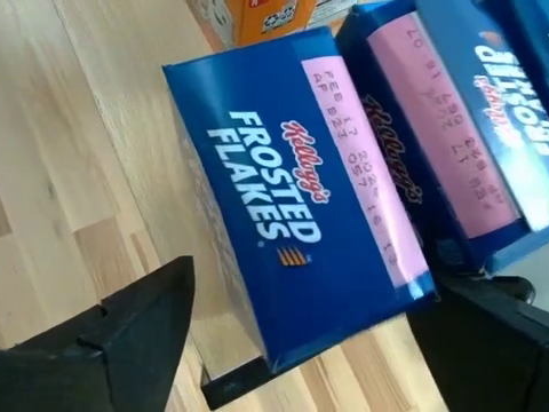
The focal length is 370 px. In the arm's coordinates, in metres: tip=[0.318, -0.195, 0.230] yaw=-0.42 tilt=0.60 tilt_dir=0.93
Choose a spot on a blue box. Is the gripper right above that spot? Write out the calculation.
Blue box: pixel (325, 267)
Going straight down, the gripper lands at: (302, 269)
Gap right in the image: about -0.004 m
Gap up in the image: about -0.002 m
Image right, in the arm's axes = (cos(yaw), sin(yaw)) = (cos(-0.42), sin(-0.42)) = (0.913, -0.408)
Image up, in the arm's axes = (-sin(yaw), cos(yaw)) = (0.408, 0.913)
Move = gap right * image right + gap up * image up = -0.004 * (0.913, -0.408) + (-0.002) * (0.408, 0.913) = (-0.004, 0.000) m
Target = tip + move = (0.318, -0.195) + (-0.004, 0.000) = (0.314, -0.195) m
Length of the move = sqrt((-0.004)^2 + 0.000^2) = 0.004 m
Lined up (within 0.02 m)? 0.004 < 0.02, so yes
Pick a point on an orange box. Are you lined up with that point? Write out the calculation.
Orange box: pixel (239, 22)
Going straight down, the gripper lands at: (302, 269)
Gap right in the image: about -0.017 m
Gap up in the image: about 0.107 m
Image right, in the arm's axes = (cos(yaw), sin(yaw)) = (cos(-0.42), sin(-0.42)) = (0.913, -0.408)
Image up, in the arm's axes = (-sin(yaw), cos(yaw)) = (0.408, 0.913)
Move = gap right * image right + gap up * image up = -0.017 * (0.913, -0.408) + 0.107 * (0.408, 0.913) = (0.028, 0.105) m
Target = tip + move = (0.318, -0.195) + (0.028, 0.105) = (0.346, -0.090) m
Length of the move = sqrt(0.028^2 + 0.105^2) = 0.109 m
Lined up (within 0.02 m)? 0.109 >= 0.02, so no
